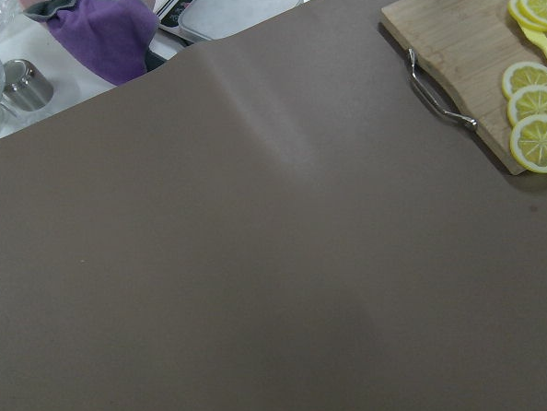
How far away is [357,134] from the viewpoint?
44.8cm

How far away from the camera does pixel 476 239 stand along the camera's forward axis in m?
0.396

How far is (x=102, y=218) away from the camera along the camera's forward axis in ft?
1.445

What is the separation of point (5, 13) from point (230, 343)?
0.674 meters

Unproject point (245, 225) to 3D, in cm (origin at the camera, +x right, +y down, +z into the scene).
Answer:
(-2.8, 2.0, 42.3)

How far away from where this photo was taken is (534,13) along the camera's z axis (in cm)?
44.5

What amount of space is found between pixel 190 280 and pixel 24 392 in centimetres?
17.4

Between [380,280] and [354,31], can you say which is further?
[354,31]

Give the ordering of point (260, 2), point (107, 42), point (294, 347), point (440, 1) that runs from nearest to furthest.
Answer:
point (294, 347)
point (440, 1)
point (107, 42)
point (260, 2)

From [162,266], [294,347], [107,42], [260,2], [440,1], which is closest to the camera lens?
[294,347]

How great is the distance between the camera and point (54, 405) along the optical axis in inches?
14.90

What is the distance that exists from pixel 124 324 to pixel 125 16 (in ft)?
1.293

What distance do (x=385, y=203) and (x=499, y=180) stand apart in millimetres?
114

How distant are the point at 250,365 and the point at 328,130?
24.6 centimetres

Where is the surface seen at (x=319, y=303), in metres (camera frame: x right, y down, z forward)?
(0.041, 0.089, 0.389)

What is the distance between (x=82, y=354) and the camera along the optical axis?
0.392 metres

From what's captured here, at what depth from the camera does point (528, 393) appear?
0.346m

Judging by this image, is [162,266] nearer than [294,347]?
No

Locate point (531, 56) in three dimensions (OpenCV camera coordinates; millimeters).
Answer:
(271, -156, 442)

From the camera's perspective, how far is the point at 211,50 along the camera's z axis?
499mm

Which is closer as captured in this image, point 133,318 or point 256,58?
point 133,318

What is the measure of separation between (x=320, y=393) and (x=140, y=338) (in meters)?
0.168

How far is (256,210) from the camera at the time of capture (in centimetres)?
42.8
